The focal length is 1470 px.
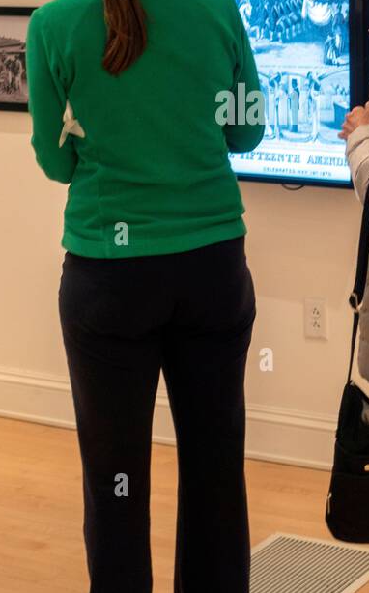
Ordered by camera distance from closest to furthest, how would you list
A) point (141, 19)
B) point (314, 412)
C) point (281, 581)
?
point (141, 19) < point (281, 581) < point (314, 412)

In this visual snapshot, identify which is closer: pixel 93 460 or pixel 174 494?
pixel 93 460

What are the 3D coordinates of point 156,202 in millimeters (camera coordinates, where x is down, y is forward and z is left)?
(-173, 2693, 53)

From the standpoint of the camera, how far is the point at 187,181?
270 cm

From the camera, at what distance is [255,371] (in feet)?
15.0

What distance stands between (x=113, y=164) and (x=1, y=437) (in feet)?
7.73

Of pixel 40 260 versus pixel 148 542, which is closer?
pixel 148 542

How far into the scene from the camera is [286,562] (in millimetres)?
3803

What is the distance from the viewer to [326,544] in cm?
393

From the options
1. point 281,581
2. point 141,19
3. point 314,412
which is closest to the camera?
point 141,19

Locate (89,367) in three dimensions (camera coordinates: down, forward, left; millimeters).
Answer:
(131, 2786, 177)

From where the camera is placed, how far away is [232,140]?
9.33ft

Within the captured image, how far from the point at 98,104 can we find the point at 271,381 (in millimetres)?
2024

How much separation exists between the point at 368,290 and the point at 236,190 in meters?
0.32

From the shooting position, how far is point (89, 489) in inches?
114

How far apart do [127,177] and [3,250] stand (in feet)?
7.83

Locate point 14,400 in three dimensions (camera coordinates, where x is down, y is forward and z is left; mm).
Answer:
(349, 5074, 573)

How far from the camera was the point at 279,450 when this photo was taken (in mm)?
4546

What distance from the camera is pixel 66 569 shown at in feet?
12.5

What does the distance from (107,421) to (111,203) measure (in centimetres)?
42

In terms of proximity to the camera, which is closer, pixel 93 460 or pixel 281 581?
pixel 93 460

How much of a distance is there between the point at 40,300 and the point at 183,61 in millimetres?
2388

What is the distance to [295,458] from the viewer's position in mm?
4517
